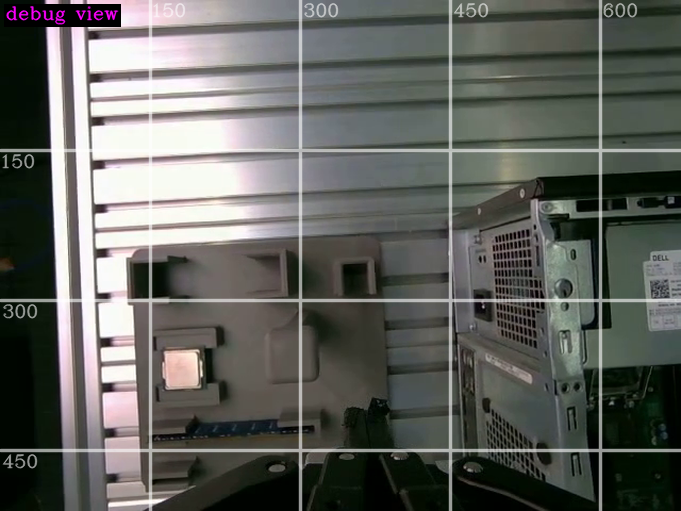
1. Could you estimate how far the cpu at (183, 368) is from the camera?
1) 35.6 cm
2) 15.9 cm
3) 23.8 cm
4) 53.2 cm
1)
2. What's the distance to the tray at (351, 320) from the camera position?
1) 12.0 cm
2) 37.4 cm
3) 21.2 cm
2)
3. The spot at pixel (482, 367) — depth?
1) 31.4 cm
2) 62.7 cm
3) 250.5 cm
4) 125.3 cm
1)
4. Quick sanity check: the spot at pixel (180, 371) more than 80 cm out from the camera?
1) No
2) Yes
1)
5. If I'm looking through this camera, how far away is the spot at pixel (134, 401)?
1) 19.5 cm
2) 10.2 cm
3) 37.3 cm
3)
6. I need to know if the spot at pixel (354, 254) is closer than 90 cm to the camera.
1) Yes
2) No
1)
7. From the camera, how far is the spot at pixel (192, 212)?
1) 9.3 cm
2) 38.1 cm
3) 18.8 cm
2)
